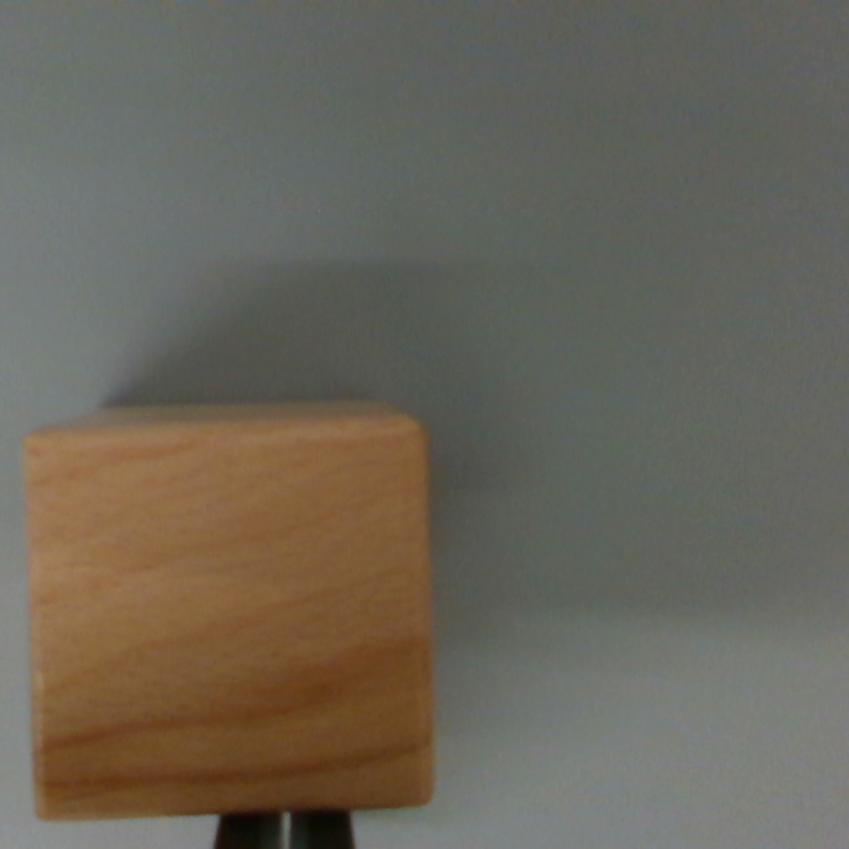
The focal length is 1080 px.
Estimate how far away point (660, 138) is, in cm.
15.3
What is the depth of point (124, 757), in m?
0.11
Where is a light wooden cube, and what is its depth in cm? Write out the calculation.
Location: (234, 619)
Edges: (31, 615), (429, 602)
Apparent size = √((429 − 31)² + (615 − 602)²) = 398 px
Actual size ≈ 4.2 cm
Depth = focal length × actual size / apparent size = 1080 × 4.2 / 398 = 11.4 cm
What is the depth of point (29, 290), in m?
0.15
